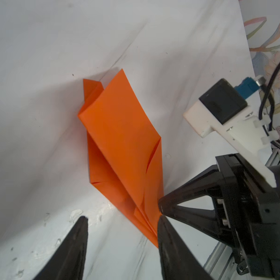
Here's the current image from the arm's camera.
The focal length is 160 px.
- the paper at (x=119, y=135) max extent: 15.7 centimeters
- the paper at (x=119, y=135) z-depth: 16.4 centimeters
